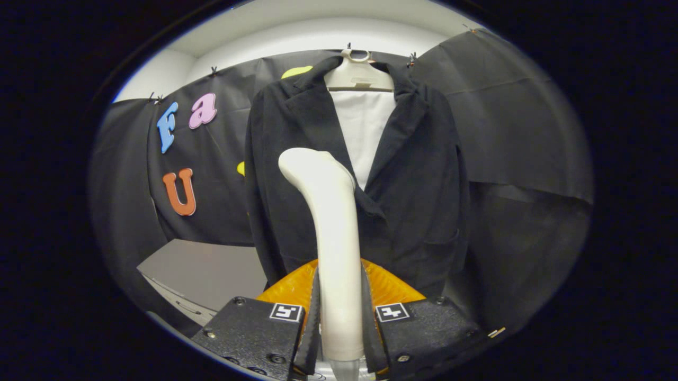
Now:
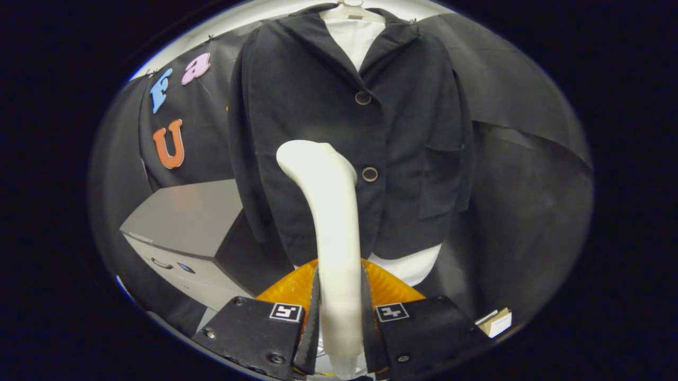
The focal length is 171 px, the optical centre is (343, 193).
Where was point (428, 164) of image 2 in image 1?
[426, 252]
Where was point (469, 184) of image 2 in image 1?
[464, 253]
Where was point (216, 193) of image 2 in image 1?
[238, 260]
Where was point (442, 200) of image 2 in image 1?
[438, 274]
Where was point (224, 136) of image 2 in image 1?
[236, 195]
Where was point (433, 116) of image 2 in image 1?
[433, 211]
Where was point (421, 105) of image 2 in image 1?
[424, 203]
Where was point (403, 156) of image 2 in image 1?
[404, 251]
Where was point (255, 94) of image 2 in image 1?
[275, 203]
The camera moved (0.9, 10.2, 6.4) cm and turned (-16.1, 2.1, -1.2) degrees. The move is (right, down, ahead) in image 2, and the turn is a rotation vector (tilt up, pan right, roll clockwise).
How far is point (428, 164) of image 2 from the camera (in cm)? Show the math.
In image 1: (426, 252)
Lens distortion: too large to triangulate
Depth by eye ≈ 24.6 cm
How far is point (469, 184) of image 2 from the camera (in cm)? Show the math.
In image 1: (464, 253)
Lens distortion: too large to triangulate
Depth by eye ≈ 30.0 cm
